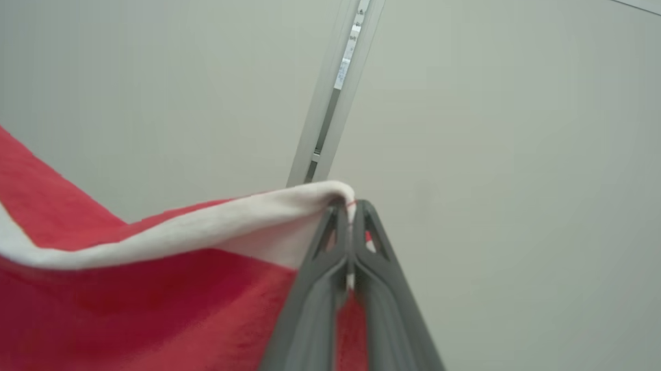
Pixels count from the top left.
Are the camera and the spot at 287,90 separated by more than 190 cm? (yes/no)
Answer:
no
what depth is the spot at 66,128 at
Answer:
roughly 85.1 cm
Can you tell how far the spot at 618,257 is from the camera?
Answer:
roughly 66.4 cm
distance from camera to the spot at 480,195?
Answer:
roughly 70.5 cm
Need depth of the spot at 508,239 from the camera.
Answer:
roughly 69.9 cm
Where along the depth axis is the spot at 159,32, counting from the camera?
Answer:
roughly 79.2 cm
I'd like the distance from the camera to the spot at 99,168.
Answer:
roughly 84.4 cm
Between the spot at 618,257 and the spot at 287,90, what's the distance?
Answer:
roughly 77.6 cm
